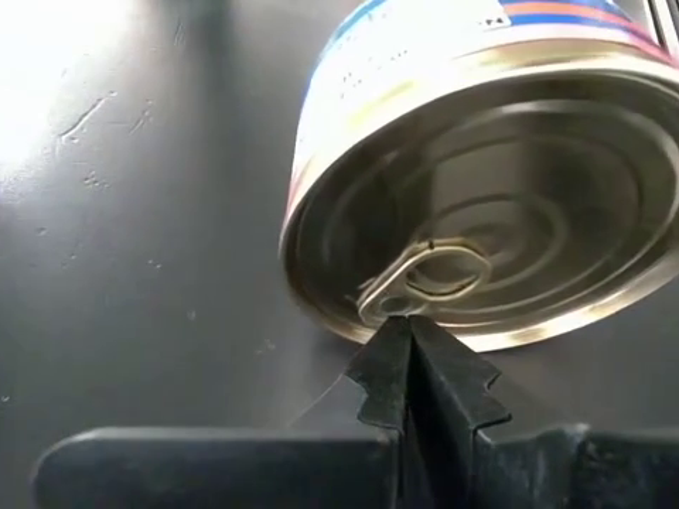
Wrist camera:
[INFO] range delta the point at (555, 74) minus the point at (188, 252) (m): -0.079
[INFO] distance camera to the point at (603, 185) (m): 0.093
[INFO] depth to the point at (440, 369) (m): 0.075
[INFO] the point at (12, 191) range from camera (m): 0.161
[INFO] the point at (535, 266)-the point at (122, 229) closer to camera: point at (535, 266)
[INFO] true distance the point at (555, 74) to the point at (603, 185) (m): 0.036
